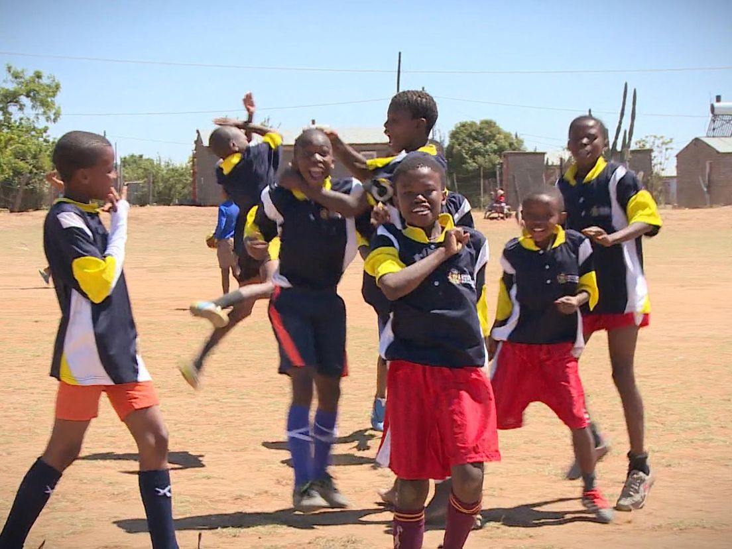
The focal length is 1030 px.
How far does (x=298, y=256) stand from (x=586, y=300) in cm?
161

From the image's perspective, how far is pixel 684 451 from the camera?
22.4ft

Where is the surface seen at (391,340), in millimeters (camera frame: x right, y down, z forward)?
(112, 289, 4484)

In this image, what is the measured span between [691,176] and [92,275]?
213 feet

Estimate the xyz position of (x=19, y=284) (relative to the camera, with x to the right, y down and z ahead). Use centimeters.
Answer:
(-678, 20, 2008)

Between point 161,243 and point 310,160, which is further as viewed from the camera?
point 161,243

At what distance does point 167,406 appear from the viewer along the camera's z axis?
8461mm

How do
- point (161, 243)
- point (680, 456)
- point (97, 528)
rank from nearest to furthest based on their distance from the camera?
1. point (97, 528)
2. point (680, 456)
3. point (161, 243)

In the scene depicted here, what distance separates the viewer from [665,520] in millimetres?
5402

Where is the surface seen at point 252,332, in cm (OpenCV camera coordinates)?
(-145, 74, 1314)

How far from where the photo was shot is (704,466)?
6.43 m

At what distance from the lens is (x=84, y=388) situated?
4.36 meters

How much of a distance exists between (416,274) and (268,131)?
11.3ft

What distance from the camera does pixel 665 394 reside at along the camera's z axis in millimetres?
8773

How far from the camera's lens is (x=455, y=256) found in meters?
4.42

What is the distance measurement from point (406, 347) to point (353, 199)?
4.56 ft

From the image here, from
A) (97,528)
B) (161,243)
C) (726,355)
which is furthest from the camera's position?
(161,243)

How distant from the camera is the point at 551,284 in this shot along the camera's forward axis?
216 inches

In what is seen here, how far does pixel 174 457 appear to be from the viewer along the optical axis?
683 cm

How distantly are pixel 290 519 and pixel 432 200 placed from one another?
2.07 metres

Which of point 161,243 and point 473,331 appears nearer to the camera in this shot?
point 473,331

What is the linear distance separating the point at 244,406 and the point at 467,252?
4377mm

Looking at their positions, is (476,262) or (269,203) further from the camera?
(269,203)
